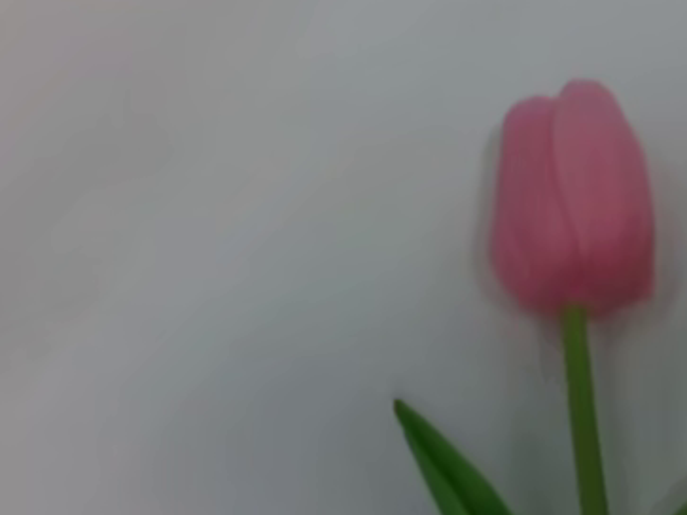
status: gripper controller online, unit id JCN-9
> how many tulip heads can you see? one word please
one
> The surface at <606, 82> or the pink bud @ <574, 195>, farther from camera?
I think the surface at <606, 82>.
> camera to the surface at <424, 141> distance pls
About 269mm from the camera.
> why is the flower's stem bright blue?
the stem isn't blue, it's green.
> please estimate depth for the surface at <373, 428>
Close to 243mm.
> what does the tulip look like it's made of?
soft foam or plastic, maybe artificial
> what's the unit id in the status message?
the unit id is JCN-9.
